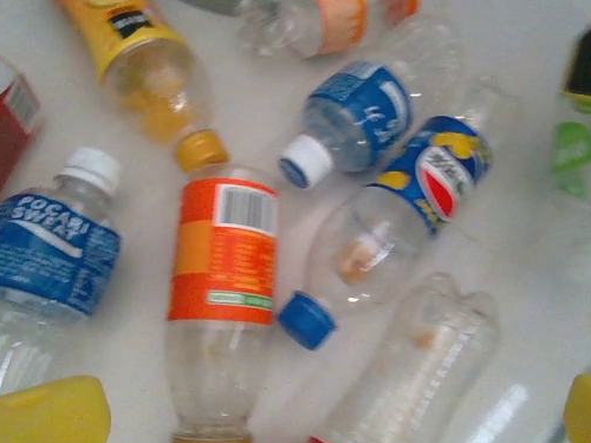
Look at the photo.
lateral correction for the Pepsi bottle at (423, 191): 53mm to the right
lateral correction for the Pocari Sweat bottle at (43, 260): 138mm to the left
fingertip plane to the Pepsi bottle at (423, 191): 190mm
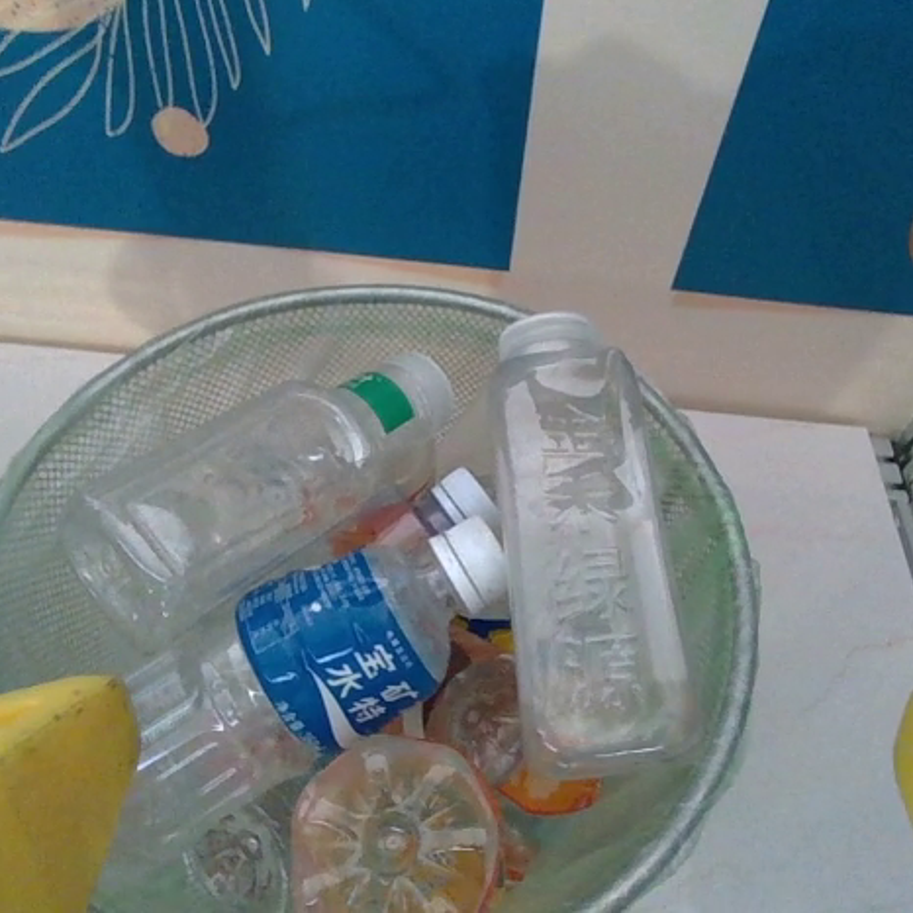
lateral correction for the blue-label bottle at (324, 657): 60mm to the left
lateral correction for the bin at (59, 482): 166mm to the left
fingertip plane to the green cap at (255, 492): 169mm
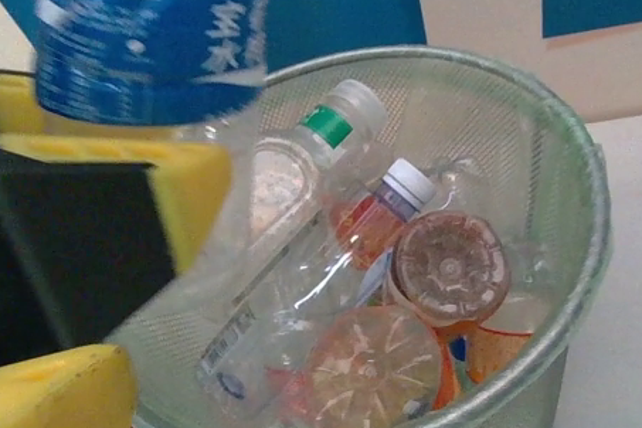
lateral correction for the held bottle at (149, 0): 70mm to the left
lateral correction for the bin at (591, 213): 80mm to the right
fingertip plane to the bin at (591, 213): 142mm
